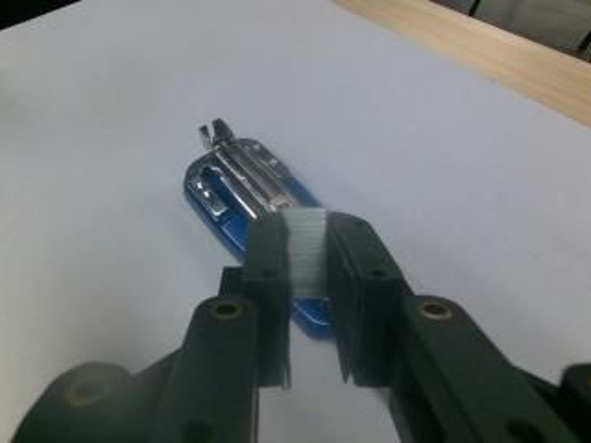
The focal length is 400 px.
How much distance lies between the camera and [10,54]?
0.372 metres

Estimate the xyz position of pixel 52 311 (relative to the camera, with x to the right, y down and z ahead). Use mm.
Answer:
(-129, 48, 205)

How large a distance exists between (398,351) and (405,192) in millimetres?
179

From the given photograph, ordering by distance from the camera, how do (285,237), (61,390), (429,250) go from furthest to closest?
(429,250), (285,237), (61,390)

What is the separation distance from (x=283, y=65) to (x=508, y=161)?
0.601ft

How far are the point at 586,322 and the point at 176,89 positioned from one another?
302mm

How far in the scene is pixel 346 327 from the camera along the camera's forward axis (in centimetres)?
8.5

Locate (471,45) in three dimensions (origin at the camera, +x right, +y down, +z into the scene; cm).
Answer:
(15.7, -15.8, 36.8)

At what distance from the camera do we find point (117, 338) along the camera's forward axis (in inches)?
7.65

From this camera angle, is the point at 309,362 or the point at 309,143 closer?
the point at 309,362

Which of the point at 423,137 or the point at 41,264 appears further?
the point at 423,137

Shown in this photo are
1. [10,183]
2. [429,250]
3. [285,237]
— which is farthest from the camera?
[10,183]

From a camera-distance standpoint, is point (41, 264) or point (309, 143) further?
point (309, 143)

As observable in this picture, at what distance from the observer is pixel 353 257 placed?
83mm

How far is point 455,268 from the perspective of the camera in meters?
0.209

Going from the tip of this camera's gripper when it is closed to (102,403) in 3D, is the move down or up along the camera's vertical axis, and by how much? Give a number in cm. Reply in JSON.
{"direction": "down", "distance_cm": 1.9}

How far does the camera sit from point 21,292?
0.212m

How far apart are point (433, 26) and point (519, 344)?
1.042ft

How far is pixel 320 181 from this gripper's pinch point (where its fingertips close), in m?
0.141

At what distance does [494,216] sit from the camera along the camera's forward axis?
0.227 meters

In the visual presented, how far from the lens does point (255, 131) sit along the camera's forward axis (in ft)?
0.923

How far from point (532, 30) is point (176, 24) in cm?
174.5

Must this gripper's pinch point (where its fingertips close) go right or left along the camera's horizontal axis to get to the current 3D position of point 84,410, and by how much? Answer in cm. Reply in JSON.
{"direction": "left", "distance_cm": 3.0}

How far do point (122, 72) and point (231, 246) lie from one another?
0.722 feet

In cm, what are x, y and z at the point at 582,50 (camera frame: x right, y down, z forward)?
(106.4, -63.5, 155.4)

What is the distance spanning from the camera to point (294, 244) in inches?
4.20

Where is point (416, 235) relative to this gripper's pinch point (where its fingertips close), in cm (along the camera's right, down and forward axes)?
(6.4, 0.1, 11.0)
